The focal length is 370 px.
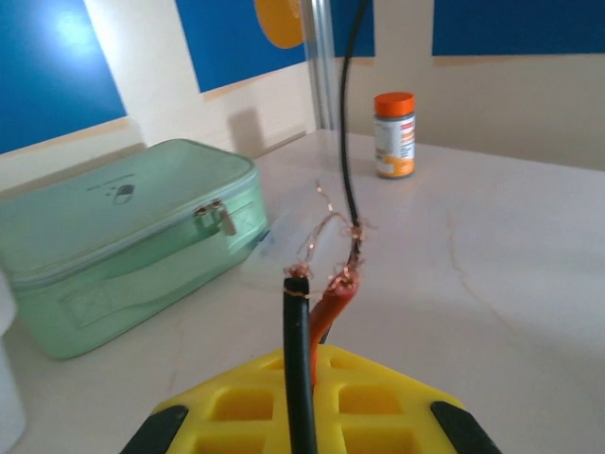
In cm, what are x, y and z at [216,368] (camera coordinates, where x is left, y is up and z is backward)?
(6.8, -11.0, -28.8)

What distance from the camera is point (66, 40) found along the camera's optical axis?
463 mm

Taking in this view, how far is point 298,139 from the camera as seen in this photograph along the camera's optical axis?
2.397ft

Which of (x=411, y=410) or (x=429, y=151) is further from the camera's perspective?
(x=429, y=151)

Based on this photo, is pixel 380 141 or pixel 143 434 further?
pixel 380 141

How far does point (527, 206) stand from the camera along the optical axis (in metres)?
0.417

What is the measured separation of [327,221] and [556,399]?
27.0 cm

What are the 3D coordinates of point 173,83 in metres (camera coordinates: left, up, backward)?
(0.201, 0.221, -0.573)

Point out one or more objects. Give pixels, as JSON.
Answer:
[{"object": "black cable", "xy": [298, 351]}, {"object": "orange-red wire", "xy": [326, 313]}]

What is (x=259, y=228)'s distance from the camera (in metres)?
0.406

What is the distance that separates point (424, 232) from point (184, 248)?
24.9 cm

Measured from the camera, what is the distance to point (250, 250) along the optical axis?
39.8 centimetres

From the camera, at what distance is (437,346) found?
10.86 inches

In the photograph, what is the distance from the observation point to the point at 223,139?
26.16 inches

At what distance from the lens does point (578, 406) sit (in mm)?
225

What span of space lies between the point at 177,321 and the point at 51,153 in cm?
31.9

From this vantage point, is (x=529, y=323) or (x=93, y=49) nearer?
(x=529, y=323)

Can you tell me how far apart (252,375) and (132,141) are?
1.843 ft
